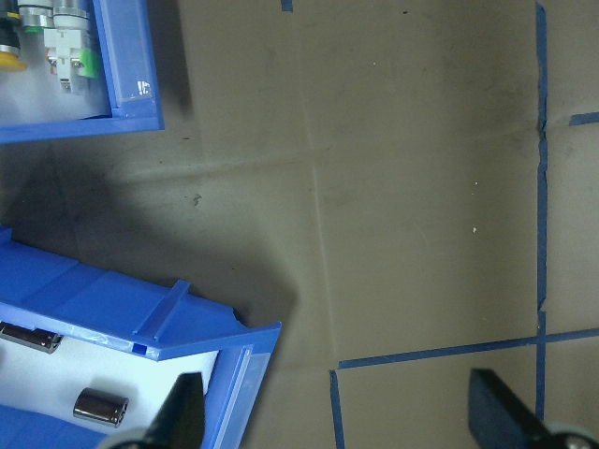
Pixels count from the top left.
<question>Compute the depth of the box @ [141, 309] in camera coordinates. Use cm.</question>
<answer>38.8 cm.</answer>
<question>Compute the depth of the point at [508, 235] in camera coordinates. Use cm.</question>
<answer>45.6 cm.</answer>
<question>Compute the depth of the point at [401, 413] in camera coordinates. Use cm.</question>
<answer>50.4 cm.</answer>
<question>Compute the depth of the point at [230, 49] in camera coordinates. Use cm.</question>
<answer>40.8 cm.</answer>
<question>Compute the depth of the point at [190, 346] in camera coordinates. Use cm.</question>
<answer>33.7 cm.</answer>
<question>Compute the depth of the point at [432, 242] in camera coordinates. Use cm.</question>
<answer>45.6 cm.</answer>
